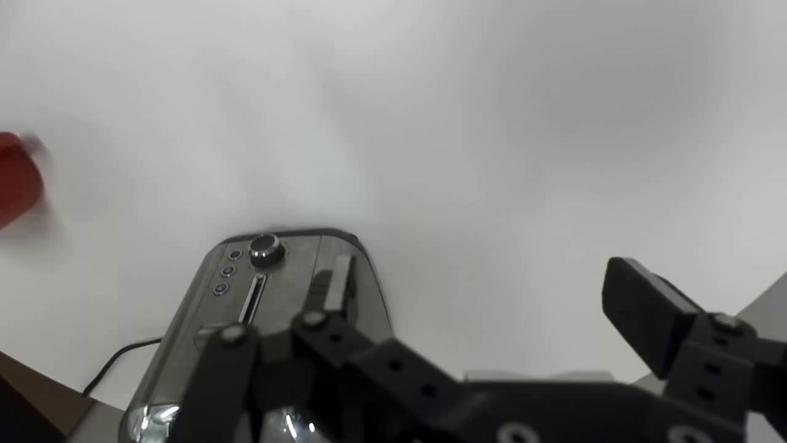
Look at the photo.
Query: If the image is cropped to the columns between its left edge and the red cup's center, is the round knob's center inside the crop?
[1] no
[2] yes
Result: 1
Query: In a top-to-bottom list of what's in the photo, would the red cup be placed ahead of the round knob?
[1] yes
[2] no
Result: 1
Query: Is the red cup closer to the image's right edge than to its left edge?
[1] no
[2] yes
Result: 1
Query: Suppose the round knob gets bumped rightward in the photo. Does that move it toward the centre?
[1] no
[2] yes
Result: 2
